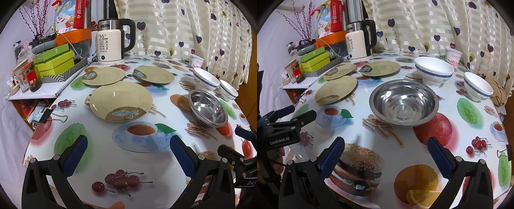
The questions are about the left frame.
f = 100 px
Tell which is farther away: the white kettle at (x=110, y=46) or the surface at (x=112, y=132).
the white kettle at (x=110, y=46)
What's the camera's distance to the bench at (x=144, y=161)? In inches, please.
roughly 5.5 inches
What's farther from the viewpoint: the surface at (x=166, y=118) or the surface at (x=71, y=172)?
the surface at (x=166, y=118)
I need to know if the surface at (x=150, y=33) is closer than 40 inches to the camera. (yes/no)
yes
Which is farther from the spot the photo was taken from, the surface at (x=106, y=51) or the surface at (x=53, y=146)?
the surface at (x=106, y=51)
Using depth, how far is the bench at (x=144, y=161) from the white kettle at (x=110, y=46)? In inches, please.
roughly 18.1 inches
